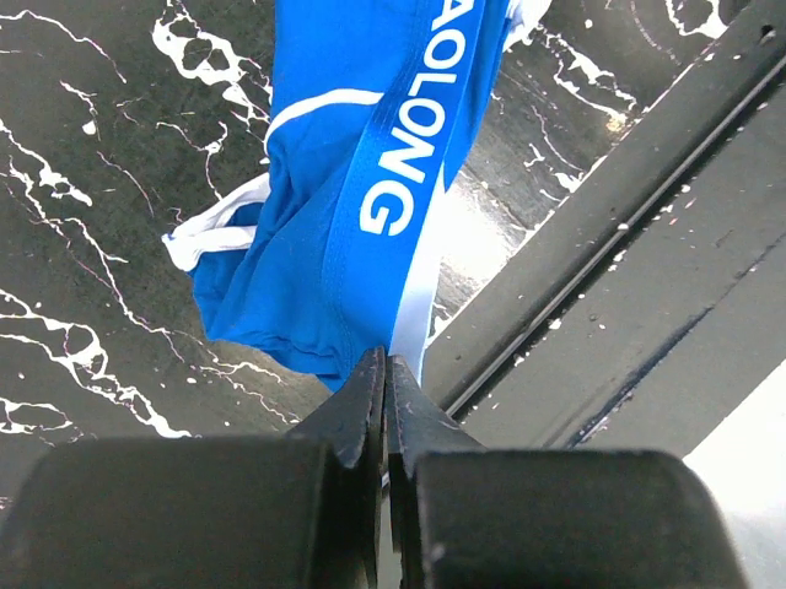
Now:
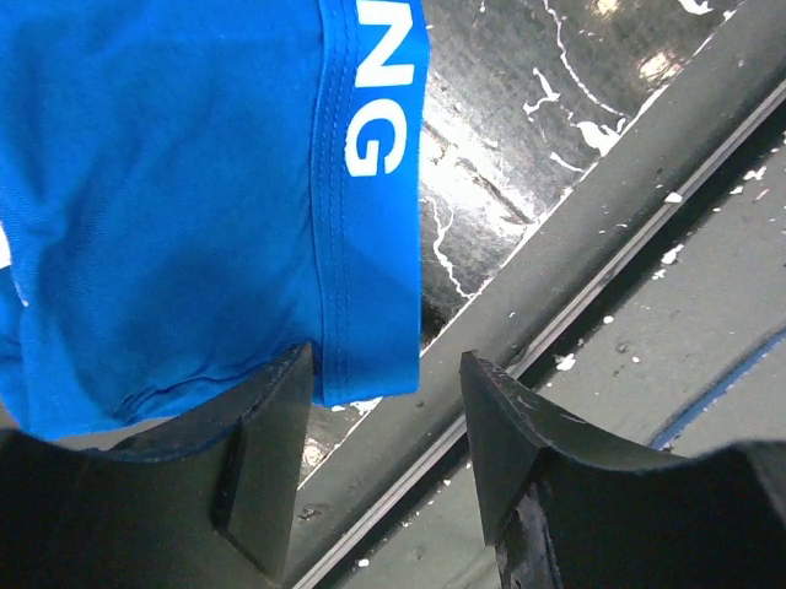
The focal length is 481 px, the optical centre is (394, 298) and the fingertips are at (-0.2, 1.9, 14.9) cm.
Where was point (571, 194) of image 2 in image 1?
[554, 214]
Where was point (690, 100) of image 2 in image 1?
[626, 167]
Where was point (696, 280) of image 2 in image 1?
[638, 274]
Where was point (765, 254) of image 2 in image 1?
[682, 260]
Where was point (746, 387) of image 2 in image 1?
[681, 353]
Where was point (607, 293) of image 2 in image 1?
[581, 283]
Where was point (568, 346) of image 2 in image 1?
[556, 315]
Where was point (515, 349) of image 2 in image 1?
[522, 322]
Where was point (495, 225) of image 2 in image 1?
[507, 229]
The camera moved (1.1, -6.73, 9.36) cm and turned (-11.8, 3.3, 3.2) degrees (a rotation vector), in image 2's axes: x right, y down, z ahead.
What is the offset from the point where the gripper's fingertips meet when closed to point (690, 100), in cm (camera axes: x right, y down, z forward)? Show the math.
Same point in image 1: (626, 167)
Lens distortion: small
With the camera's turn undone = (626, 167) rotated by (11.8, -3.3, -3.2) degrees = (600, 45)
Shift in x = 600 − 690 = -90 px
Pixels from centre = 600 − 394 = 206 px
Depth = (focal length × move right − pixels from centre × move ahead) ÷ shift = (481 × 1.1 − 206 × 9.36) ÷ (-90) = (529.1 − 1928.16) ÷ (-90) = -1399.06 ÷ (-90) = 15.5 cm
Right of the camera ≈ 9.7 cm
Down from the camera ≈ -6.6 cm
From the fingertips = (right, down, depth) − fingertips = (9.7, -6.6, 15.5) − (-0.2, 1.9, 14.9) = (9.9, -8.5, 0.6) cm
Between the fingers? no
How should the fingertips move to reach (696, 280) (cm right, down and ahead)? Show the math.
Same point in image 1: (638, 274)
Lens distortion: small
With the camera's turn undone = (638, 274) rotated by (11.8, -3.3, -3.2) degrees = (607, 161)
Shift in y = 161 − 280 = -119 px
Pixels from centre = 161 − 298 = -137 px
Depth = (focal length × move down − pixels from centre × move ahead) ÷ shift = (481 × (-6.73) − (-137) × 9.36) ÷ (-119) = (-3237.13 − (-1282.32)) ÷ (-119) = -1954.81 ÷ (-119) = 16.4 cm
Right of the camera = (x − centre x) × depth ÷ focal length = (696 − 394) × 16.4 ÷ 481 = 10.3 cm
Down from the camera = (y − centre y) × depth ÷ focal length = (280 − 298) × 16.4 ÷ 481 = -0.6 cm
From the fingertips = (right, down, depth) − fingertips = (10.3, -0.6, 16.4) − (-0.2, 1.9, 14.9) = (10.5, -2.5, 1.5) cm
Between the fingers? no
